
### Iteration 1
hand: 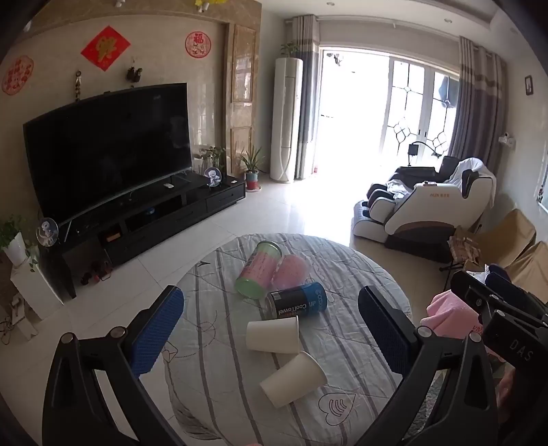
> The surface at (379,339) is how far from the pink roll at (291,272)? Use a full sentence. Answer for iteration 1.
The vector from the pink roll at (291,272) to the surface at (379,339) has a length of 0.37 m.
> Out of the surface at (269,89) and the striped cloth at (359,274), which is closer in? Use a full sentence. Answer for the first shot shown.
Checking the surface at (269,89) against the striped cloth at (359,274), the one with less depth is the striped cloth at (359,274).

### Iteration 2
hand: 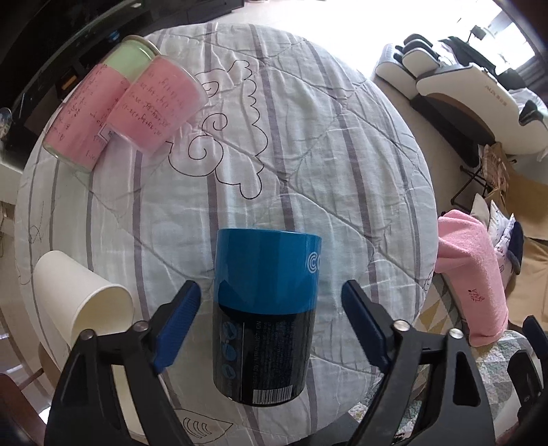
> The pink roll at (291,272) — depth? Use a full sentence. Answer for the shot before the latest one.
The picture puts the pink roll at (291,272) at a depth of 0.45 m.

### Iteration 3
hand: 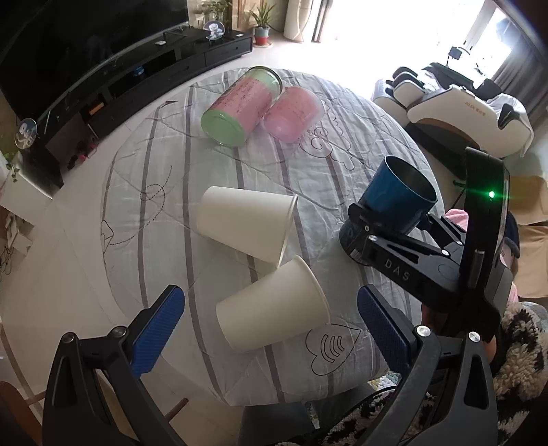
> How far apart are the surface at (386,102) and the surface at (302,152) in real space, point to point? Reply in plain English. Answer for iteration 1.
Straight-line distance, the surface at (386,102) to the surface at (302,152): 1.44 m.
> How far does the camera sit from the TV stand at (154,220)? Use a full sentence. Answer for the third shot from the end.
The distance from the camera to the TV stand at (154,220) is 1.57 m.
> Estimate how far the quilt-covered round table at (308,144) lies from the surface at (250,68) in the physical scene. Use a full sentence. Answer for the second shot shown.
The segment joining the surface at (250,68) and the quilt-covered round table at (308,144) has a length of 0.11 m.
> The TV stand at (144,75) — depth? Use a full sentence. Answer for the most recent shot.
In camera coordinates, the TV stand at (144,75) has a depth of 1.04 m.
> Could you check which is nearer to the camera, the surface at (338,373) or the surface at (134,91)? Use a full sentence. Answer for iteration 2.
From the camera's viewpoint, the closer of the surface at (338,373) and the surface at (134,91) is the surface at (134,91).
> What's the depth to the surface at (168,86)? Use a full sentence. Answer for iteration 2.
The estimated depth of the surface at (168,86) from the camera is 0.12 m.
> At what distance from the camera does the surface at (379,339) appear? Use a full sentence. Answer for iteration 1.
The estimated depth of the surface at (379,339) from the camera is 0.08 m.
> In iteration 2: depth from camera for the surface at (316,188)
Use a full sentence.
The surface at (316,188) has a depth from the camera of 0.17 m.
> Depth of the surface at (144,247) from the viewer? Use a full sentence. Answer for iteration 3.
The scene depth at the surface at (144,247) is 0.22 m.
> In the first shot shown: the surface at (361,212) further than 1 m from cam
Yes
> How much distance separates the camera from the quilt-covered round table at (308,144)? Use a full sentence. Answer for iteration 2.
The estimated depth of the quilt-covered round table at (308,144) from the camera is 0.18 m.
